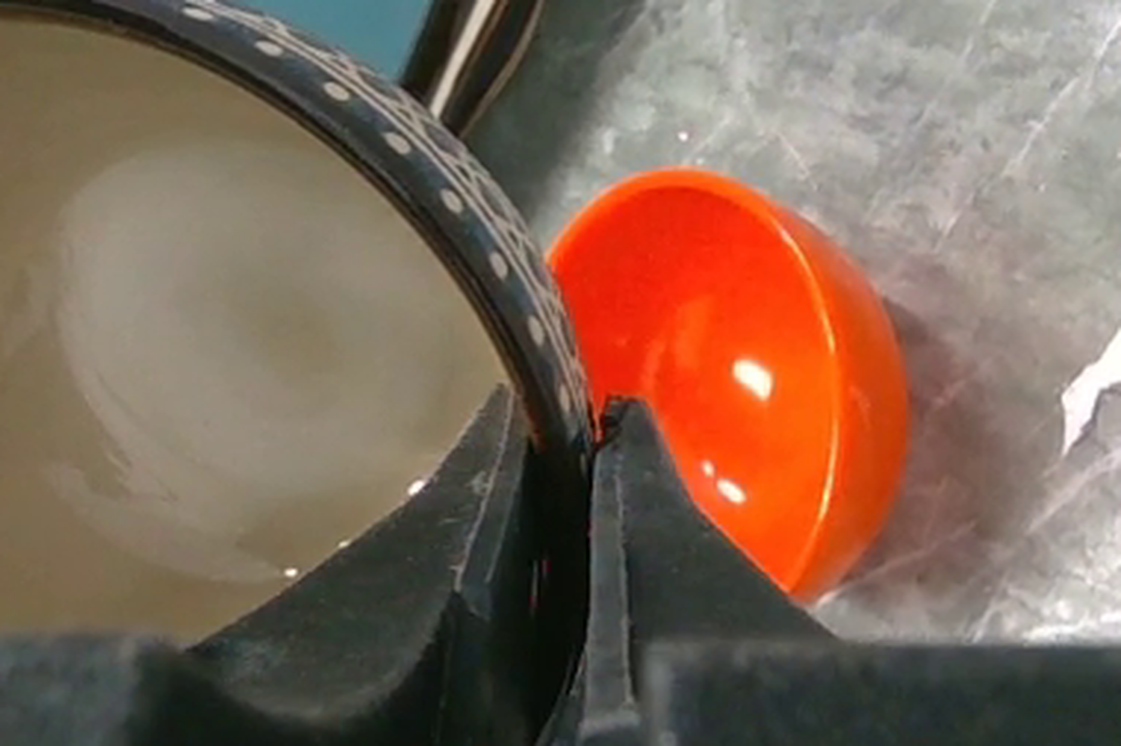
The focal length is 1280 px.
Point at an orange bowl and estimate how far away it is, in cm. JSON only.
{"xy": [733, 325], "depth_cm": 31.8}
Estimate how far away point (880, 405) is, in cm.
27.1
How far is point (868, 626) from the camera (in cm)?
31.7
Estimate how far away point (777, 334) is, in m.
0.307
